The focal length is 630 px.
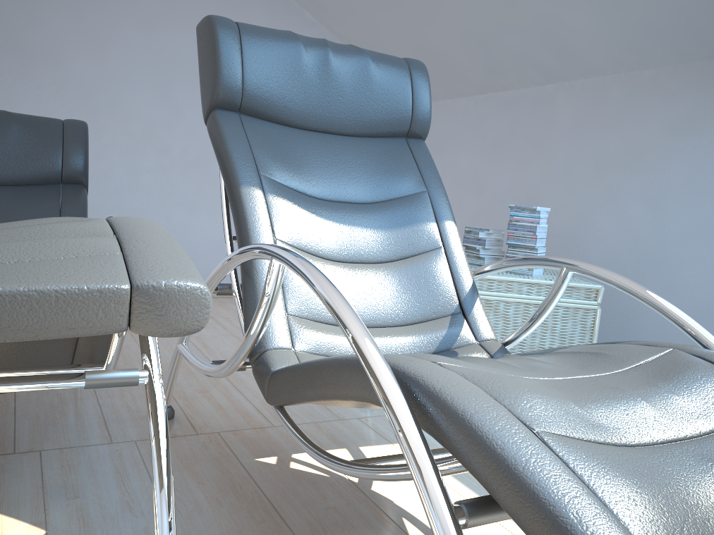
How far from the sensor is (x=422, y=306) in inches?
66.4

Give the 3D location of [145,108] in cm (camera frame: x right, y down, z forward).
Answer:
(-132, -99, 390)

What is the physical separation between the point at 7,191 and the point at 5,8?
2.12m

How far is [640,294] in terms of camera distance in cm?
135

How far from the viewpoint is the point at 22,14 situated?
3.52 meters

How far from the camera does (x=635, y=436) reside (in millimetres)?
855

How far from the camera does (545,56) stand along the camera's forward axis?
334cm

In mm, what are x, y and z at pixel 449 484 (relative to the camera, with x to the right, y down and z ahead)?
(258, 608, 1750)

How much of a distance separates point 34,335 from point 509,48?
3.39m

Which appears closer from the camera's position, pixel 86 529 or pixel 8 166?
pixel 86 529

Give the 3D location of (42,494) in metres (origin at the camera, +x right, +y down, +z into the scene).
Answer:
(-0.75, 0.54, 1.50)

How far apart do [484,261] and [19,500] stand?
197cm

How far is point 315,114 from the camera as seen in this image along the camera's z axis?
1866 mm

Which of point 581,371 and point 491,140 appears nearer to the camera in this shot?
point 581,371

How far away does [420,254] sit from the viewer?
5.83 feet

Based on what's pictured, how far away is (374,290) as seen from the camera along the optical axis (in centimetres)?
166

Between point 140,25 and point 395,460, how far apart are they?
140 inches

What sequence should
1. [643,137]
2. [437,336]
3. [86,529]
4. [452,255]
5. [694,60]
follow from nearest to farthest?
[86,529] < [437,336] < [452,255] < [694,60] < [643,137]

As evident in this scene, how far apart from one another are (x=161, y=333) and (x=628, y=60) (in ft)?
10.1

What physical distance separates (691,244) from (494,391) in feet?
7.78

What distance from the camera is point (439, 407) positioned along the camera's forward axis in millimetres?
781

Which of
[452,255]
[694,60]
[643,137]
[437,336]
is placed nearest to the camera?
[437,336]

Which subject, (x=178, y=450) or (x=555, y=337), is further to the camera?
(x=555, y=337)
